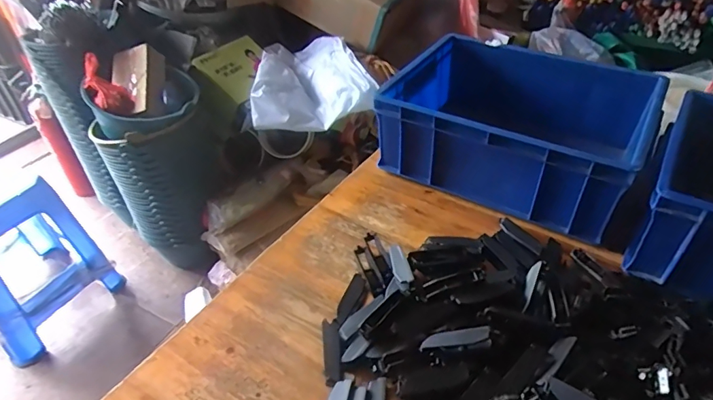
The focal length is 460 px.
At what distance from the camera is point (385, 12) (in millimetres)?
1438

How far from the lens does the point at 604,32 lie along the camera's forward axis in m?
1.688

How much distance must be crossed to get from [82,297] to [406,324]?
3.995 feet

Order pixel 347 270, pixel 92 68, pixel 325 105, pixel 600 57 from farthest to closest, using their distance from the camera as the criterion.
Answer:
pixel 600 57
pixel 325 105
pixel 92 68
pixel 347 270

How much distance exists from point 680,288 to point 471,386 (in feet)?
0.918

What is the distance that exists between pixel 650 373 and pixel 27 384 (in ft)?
4.705

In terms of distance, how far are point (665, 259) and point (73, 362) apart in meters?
1.417

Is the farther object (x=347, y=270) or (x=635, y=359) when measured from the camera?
(x=347, y=270)

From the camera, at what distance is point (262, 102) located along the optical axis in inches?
56.20

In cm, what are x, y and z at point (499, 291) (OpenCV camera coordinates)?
(15.1, 9.7, 48.9)

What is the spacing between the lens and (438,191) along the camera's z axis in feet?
2.220

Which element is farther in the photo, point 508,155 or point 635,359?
point 508,155

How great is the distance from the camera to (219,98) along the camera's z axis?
1.342 m

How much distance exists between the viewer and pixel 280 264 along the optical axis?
1.891 feet

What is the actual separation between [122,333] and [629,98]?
1400 mm

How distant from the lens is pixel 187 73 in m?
1.381

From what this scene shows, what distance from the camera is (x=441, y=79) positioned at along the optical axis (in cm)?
79.8

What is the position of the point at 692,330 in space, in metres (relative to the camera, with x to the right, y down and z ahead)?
(0.328, 0.127, 0.450)

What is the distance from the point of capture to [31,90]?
145.0 cm

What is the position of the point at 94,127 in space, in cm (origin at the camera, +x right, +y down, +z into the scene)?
(-69.3, -19.2, 123.5)

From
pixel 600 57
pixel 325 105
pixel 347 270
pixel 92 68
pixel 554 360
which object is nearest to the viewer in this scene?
pixel 554 360

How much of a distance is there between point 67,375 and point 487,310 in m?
1.288

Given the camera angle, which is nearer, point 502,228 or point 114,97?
point 502,228
